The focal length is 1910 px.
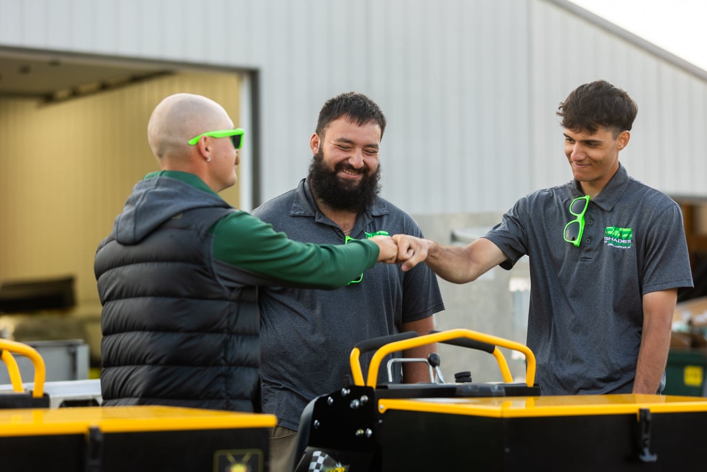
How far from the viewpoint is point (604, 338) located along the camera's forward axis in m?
6.19

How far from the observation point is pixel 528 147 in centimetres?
2225

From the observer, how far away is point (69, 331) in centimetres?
2703

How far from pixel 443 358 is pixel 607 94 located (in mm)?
5691

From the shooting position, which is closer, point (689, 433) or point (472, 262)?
point (689, 433)

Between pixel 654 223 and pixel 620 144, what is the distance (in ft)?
1.38

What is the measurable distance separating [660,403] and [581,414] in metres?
0.38

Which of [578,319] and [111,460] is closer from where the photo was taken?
[111,460]

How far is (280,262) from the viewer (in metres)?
5.20

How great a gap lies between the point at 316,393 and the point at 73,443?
117 inches

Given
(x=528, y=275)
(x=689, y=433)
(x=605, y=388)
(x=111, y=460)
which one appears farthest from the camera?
(x=528, y=275)

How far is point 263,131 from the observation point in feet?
60.5

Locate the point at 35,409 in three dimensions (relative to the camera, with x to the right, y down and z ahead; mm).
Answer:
(-721, 393, 4336)

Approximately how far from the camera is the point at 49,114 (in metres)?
33.2

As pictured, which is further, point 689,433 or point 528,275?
point 528,275

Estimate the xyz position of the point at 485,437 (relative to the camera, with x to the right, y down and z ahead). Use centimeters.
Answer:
(29, 45, 427)

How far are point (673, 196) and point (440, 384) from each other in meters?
20.7

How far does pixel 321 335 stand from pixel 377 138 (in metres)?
0.85

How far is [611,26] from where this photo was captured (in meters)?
23.9

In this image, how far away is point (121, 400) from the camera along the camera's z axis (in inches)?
204

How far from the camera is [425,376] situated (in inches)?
284

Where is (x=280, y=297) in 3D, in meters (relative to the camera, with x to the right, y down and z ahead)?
(-0.26, 0.22, 6.71)

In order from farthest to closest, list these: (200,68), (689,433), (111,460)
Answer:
(200,68) → (689,433) → (111,460)
